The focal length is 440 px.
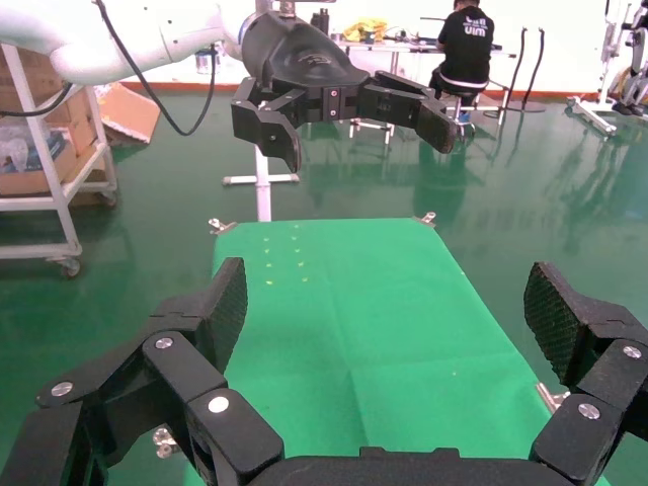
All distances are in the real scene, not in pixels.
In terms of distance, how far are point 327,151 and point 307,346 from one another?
2.969m

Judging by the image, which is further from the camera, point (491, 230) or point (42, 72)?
point (491, 230)

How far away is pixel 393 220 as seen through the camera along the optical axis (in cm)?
126.7

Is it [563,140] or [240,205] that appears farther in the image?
[563,140]

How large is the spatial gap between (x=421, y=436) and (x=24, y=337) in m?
1.703

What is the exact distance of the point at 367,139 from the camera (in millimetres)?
3866

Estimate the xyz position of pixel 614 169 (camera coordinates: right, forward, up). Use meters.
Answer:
(2.255, 3.241, 0.573)

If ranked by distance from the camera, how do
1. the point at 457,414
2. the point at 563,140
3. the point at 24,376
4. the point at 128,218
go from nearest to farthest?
the point at 457,414
the point at 24,376
the point at 128,218
the point at 563,140

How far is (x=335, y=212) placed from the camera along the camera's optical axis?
2798mm

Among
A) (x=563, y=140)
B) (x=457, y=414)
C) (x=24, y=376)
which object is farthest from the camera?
(x=563, y=140)

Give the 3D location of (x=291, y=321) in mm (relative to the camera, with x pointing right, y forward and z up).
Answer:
(-66, 913, -161)

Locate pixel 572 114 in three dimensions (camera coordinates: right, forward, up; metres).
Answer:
(2.574, 4.364, 1.330)

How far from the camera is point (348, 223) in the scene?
1.252 m

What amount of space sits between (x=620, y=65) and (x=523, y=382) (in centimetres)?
498.3

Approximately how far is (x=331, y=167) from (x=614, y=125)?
2.907 m

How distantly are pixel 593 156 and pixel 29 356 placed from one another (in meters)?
3.921

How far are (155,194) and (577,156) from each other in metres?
3.219

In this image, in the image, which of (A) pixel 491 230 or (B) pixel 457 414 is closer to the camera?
(B) pixel 457 414

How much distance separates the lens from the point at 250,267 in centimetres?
107.2

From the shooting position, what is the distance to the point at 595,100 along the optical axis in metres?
4.631

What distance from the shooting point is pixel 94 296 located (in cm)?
197.8

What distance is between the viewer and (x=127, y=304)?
1930 mm

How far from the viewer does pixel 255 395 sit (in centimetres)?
76.4
